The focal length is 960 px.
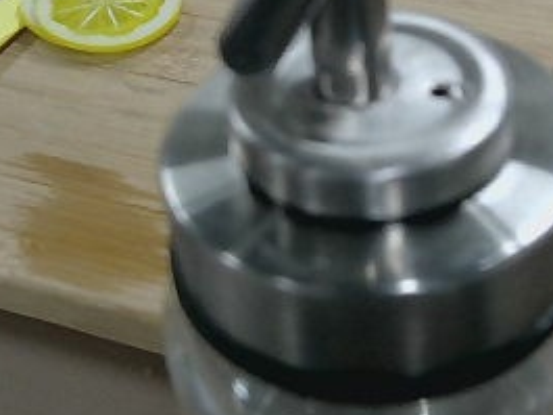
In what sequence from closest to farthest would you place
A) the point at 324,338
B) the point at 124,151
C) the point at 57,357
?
the point at 324,338
the point at 57,357
the point at 124,151

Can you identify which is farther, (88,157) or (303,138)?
(88,157)

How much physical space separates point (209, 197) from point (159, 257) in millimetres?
205

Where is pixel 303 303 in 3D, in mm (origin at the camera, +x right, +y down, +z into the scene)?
(3, 10, 100)

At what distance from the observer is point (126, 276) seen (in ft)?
1.007

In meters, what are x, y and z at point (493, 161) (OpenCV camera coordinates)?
(0.023, -0.005, 0.102)

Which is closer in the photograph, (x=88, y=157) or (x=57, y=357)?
(x=57, y=357)

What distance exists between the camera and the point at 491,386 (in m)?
0.107

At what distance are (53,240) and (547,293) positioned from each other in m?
0.239

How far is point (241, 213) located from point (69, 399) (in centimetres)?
20.5

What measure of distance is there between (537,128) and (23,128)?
11.28 inches

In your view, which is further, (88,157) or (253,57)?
(88,157)

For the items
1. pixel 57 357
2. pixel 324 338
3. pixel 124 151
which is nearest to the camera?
pixel 324 338

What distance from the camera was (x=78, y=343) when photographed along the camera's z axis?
0.311 m

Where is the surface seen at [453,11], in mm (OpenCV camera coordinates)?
(75, -83, 400)

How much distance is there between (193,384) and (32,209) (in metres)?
0.224

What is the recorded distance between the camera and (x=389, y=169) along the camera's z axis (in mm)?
99

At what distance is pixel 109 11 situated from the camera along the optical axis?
1.334 ft

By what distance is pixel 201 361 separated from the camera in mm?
118

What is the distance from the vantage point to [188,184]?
0.111 metres

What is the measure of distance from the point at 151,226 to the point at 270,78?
217mm

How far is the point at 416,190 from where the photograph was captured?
9.9 cm

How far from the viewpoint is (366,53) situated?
0.103 meters
